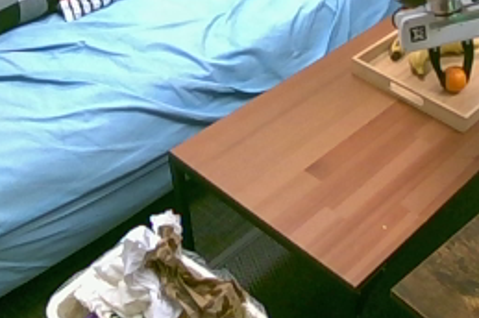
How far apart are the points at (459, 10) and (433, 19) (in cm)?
5.2
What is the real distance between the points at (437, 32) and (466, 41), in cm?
6.7
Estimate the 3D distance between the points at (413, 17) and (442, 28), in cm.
6.4
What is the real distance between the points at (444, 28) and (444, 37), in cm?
1.9
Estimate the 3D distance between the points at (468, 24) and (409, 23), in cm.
11.7
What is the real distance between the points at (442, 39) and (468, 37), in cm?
5.4
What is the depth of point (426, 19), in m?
1.414
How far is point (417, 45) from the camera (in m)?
1.433
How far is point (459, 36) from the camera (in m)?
1.432
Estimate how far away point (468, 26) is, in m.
1.426
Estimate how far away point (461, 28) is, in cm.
142.7
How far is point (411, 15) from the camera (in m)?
1.410
